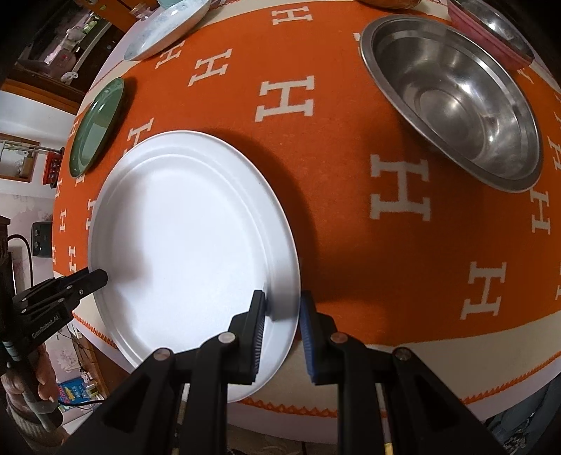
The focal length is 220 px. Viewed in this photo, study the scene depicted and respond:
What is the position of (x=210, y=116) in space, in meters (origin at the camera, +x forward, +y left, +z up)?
(0.158, 0.063, 0.109)

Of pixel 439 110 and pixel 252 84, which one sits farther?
pixel 252 84

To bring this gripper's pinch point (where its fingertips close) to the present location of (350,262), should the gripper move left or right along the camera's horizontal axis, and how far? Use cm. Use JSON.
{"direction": "right", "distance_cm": 4.3}

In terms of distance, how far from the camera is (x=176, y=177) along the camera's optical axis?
0.147 metres

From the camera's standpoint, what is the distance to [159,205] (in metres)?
0.154

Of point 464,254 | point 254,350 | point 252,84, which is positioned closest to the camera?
point 254,350

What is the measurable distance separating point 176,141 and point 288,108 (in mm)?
88

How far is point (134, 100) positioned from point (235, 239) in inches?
10.37

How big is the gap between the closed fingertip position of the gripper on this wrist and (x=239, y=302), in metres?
0.032

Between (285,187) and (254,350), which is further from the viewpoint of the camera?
(285,187)

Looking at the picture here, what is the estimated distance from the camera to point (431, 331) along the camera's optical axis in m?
0.115

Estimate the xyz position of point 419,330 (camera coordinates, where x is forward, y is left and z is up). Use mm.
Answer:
(117, -96, -63)

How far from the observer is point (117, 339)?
6.14 inches

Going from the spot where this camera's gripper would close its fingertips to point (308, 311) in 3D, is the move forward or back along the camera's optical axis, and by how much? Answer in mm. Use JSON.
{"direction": "back", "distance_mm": 31}

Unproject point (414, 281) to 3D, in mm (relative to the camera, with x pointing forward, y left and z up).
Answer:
(120, -87, -26)

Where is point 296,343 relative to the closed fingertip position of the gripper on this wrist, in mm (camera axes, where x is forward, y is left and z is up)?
(10, -9, -36)

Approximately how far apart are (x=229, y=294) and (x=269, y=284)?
37 mm

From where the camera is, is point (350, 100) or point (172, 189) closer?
point (350, 100)

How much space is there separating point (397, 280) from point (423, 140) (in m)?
0.102

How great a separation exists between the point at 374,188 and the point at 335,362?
10.6cm

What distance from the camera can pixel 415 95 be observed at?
11.3 cm

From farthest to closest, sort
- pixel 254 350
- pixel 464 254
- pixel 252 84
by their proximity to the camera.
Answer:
1. pixel 252 84
2. pixel 464 254
3. pixel 254 350

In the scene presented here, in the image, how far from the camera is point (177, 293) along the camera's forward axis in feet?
0.504

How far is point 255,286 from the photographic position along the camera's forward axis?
0.440 ft

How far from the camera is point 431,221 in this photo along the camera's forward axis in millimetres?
117

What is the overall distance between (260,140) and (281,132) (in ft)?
0.054

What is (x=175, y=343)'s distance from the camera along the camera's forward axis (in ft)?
0.506
